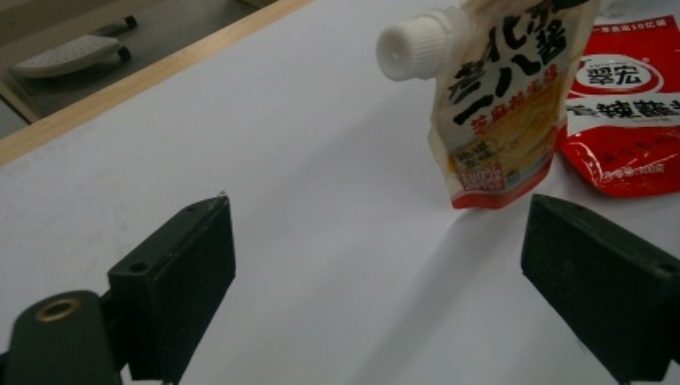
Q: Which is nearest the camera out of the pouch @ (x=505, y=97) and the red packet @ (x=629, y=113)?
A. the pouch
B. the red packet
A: A
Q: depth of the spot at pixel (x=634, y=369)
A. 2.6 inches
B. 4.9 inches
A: A
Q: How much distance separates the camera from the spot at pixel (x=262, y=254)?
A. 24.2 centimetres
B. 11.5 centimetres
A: A
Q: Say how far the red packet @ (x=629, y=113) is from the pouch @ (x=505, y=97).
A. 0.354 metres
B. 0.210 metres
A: B
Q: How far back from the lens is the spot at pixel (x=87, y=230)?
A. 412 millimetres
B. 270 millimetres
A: B
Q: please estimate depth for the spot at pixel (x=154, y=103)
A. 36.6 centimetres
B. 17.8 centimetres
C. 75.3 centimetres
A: A
